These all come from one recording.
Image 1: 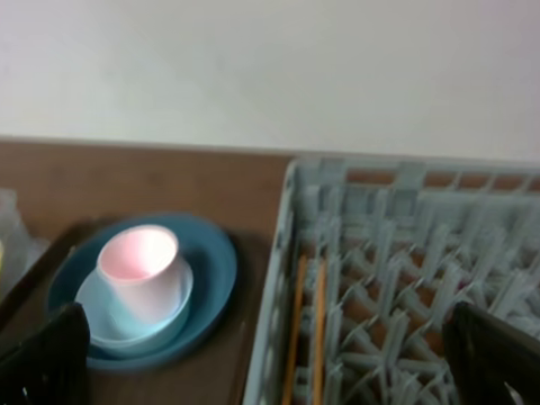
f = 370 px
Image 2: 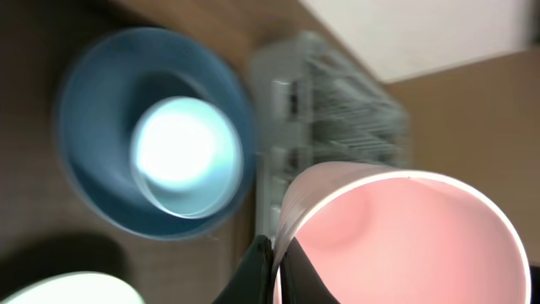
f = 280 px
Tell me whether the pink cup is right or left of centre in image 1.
Left.
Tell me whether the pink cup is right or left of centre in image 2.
Right.
